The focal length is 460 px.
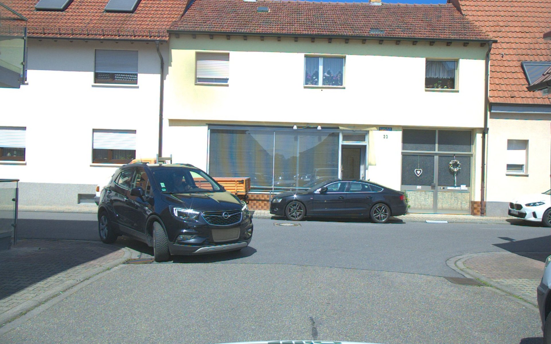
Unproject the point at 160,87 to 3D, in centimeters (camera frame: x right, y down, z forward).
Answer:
(-469, -309, 1823)

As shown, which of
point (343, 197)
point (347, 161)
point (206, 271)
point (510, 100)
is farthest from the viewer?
point (347, 161)

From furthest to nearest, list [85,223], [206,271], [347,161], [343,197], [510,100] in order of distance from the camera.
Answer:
[347,161] > [510,100] > [343,197] > [85,223] > [206,271]

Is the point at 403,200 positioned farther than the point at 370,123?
No

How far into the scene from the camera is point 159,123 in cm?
1821

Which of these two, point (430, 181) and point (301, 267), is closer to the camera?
point (301, 267)

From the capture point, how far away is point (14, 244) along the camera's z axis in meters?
8.45

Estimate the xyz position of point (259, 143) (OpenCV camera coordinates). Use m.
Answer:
(-0.97, -1.18, 22.25)

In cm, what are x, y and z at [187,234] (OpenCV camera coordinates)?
(-152, 104, 765)

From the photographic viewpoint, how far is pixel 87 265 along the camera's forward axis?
24.4 ft

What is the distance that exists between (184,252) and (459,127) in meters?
13.9

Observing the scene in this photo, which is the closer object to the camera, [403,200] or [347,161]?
[403,200]

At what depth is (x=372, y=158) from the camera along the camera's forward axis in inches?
714

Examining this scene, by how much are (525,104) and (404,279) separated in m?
13.8

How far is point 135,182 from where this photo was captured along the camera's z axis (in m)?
9.31

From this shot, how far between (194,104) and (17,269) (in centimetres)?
1187

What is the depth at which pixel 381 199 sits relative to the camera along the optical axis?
15.2 meters

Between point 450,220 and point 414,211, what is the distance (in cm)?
192

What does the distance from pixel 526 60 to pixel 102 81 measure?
17271mm

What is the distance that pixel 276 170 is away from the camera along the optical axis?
2221 centimetres

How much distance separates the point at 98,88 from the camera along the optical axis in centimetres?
1821

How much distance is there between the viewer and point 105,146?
18320mm

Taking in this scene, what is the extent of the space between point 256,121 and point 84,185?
717 cm
